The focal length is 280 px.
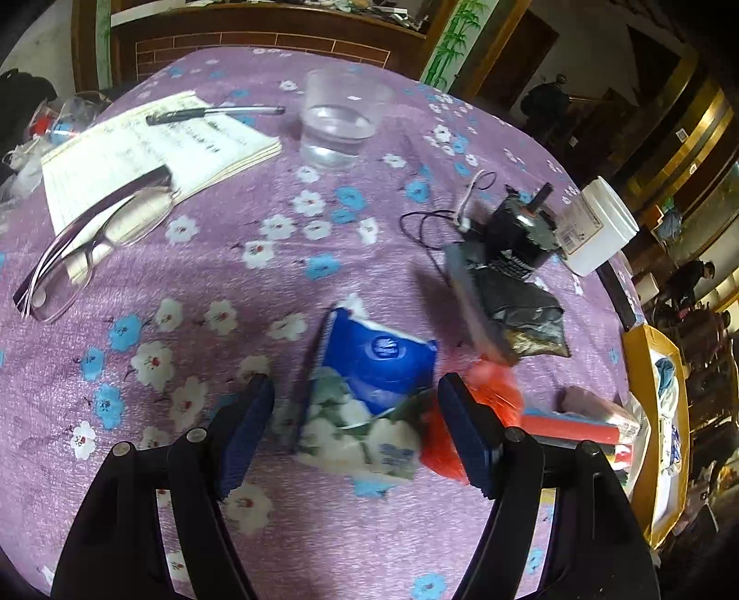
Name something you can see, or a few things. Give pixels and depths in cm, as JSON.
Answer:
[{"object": "purple flowered worktop", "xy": [231, 259], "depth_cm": 15.4}, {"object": "crumpled orange-red plastic bag", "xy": [444, 443], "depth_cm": 10.7}, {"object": "small blue-and-white floral tissue pack", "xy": [365, 397], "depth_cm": 11.5}]

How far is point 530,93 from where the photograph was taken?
78.48 inches

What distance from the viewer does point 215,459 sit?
6.4 cm

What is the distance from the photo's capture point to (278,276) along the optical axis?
0.157 metres

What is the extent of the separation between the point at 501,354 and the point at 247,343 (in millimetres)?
127

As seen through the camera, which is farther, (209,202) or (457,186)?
(457,186)

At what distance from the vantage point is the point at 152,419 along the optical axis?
0.102 m

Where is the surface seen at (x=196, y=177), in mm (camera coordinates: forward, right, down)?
(167, -113, -90)

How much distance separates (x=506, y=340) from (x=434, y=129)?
0.311m

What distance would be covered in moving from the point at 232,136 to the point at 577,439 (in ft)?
1.116

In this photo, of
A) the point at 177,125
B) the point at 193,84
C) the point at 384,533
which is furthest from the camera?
the point at 193,84

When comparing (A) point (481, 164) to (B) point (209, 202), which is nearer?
(B) point (209, 202)

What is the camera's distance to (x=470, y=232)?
20.8 cm

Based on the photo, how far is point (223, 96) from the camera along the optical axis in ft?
0.773

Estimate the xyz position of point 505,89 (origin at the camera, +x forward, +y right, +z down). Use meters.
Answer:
(3.219, 2.495, -3.527)

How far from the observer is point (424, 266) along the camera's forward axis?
0.194m

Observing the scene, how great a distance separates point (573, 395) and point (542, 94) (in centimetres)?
325.3

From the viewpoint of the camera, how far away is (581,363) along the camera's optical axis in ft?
0.671
